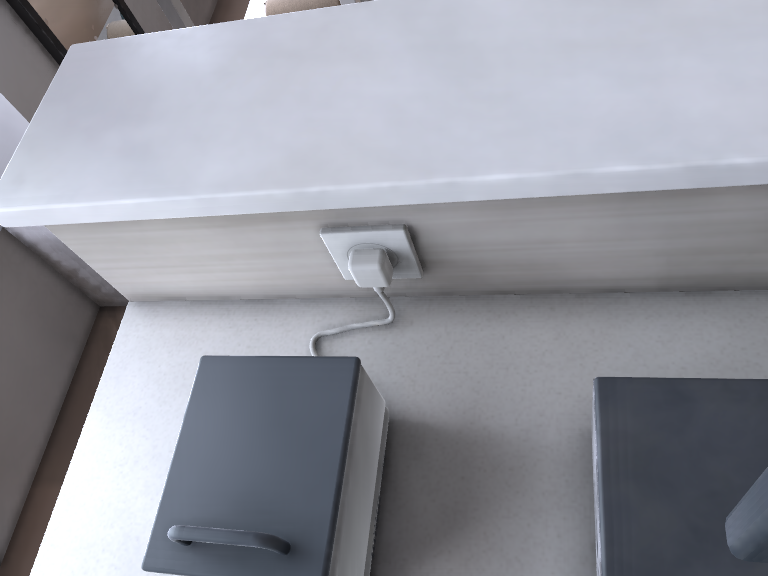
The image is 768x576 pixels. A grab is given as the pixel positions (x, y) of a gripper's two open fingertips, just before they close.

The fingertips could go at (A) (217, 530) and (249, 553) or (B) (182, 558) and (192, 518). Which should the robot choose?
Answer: B

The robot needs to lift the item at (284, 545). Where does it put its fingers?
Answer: [[228, 565], [238, 519]]

